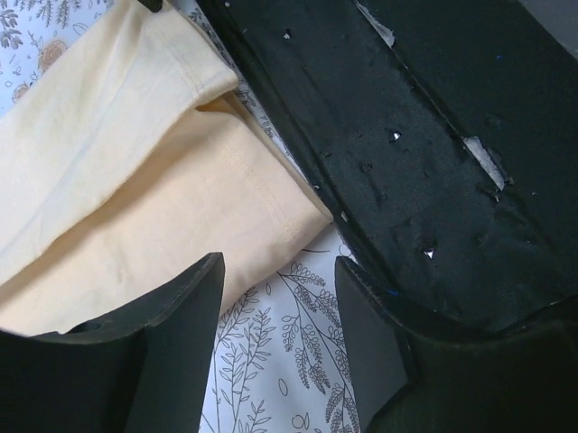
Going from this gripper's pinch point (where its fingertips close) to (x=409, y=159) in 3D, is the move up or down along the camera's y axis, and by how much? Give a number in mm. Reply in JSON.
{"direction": "up", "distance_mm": 47}

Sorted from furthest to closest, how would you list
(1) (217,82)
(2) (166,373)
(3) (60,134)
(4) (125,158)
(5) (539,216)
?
(3) (60,134)
(4) (125,158)
(1) (217,82)
(5) (539,216)
(2) (166,373)

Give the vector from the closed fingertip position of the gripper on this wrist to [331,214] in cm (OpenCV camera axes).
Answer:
(2.6, -2.1, 2.8)

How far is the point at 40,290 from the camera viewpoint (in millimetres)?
223

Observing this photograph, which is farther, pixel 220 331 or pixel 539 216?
pixel 220 331

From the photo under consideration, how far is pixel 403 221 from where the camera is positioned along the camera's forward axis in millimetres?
165

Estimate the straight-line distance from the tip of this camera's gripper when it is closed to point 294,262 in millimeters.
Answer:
30

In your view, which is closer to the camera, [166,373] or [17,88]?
[166,373]

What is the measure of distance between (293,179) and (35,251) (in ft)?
0.532

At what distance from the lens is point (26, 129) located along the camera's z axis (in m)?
0.260

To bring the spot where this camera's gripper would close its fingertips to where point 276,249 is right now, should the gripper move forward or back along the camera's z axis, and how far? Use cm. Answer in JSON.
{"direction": "forward", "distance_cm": 2.5}

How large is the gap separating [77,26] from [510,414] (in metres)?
0.334

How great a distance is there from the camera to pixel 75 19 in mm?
267

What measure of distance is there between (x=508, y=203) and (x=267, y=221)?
109 mm

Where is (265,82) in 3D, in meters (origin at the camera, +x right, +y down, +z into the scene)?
(-0.009, -0.079, 0.203)

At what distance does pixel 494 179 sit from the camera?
15.5cm

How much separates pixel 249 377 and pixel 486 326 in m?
0.111

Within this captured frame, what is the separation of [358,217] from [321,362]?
7.1 centimetres

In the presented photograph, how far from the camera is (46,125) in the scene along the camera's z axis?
0.254 meters

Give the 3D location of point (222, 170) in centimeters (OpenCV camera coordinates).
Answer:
(-3.2, -2.7, 19.4)

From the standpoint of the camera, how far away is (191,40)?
7.72 inches

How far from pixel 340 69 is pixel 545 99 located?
0.095 metres

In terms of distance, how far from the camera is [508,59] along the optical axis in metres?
0.161

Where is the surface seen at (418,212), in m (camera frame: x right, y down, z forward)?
(0.063, -0.003, 0.163)

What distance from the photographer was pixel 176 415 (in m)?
0.086

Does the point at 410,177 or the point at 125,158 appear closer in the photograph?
the point at 410,177

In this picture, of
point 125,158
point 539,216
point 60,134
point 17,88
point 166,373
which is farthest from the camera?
point 17,88
